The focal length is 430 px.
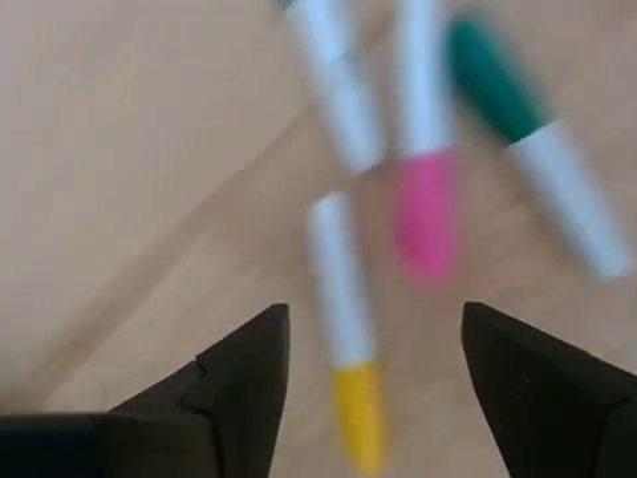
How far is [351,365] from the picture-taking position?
0.431 ft

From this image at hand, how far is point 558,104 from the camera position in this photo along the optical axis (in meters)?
0.124

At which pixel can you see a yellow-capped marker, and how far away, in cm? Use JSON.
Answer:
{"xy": [347, 343], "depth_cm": 13.1}

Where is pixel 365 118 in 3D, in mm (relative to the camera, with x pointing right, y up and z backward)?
(14, 35, -124)

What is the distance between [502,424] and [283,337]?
0.158 feet

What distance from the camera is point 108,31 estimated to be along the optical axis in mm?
129

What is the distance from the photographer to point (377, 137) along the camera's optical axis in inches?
5.02

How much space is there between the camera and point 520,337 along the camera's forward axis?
3.18 inches

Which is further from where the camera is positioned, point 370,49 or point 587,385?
point 370,49

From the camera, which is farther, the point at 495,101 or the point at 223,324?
the point at 223,324

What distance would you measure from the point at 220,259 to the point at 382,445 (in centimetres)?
7.9

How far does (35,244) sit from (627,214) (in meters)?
0.185

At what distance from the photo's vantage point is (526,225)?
0.129 meters

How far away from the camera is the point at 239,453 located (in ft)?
0.226

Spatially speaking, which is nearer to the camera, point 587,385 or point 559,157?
point 587,385

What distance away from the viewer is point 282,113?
5.09 inches

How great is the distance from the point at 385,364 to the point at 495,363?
2.18 inches

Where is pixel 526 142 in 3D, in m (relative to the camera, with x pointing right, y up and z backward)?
(0.058, 0.027, -0.118)
